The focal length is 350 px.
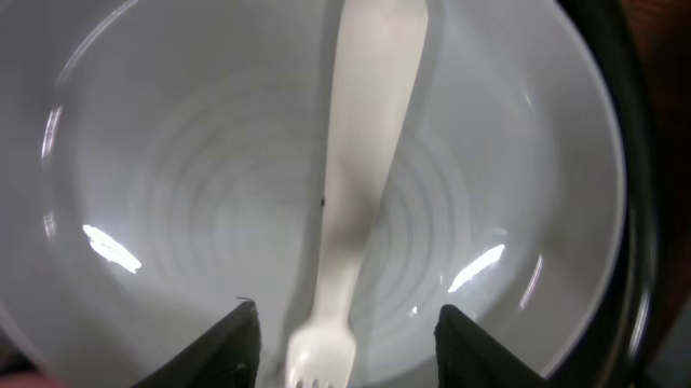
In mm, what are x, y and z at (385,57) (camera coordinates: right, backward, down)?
(12, -98, -38)

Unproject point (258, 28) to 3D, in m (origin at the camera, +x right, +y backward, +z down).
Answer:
(-0.024, -0.099, -0.047)

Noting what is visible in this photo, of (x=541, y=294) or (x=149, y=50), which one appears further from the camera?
(x=541, y=294)

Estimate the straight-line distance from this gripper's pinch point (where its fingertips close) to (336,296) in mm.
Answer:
34

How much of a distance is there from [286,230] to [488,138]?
0.241ft

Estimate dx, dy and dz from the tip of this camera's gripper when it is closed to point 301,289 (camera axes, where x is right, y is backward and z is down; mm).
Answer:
(-15, -37, 1)

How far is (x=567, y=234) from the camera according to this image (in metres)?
0.122

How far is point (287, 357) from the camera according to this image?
0.139 metres

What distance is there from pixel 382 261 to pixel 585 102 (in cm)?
8.1

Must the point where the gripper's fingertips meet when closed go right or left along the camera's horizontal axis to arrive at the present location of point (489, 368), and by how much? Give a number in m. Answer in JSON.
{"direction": "right", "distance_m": 0.026}

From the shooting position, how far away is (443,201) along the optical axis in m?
0.119

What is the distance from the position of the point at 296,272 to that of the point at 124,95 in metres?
0.080

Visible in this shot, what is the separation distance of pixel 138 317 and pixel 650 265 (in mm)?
193

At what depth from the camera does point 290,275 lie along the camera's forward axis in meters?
0.130

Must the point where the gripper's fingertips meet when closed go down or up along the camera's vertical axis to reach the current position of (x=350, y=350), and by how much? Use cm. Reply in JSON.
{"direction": "down", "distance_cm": 2.7}

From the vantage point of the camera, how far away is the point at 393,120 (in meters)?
0.105

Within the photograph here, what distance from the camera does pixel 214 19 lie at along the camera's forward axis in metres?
0.098

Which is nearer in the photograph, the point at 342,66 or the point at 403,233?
the point at 342,66

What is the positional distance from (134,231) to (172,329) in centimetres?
4.4

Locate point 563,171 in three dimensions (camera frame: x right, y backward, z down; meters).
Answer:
(0.071, -0.113, -0.007)

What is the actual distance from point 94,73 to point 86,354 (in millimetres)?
104

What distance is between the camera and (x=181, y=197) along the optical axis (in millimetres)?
118

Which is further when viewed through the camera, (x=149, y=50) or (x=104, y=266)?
(x=104, y=266)

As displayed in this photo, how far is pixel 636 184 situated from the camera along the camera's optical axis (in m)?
0.116

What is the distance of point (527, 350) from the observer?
135mm
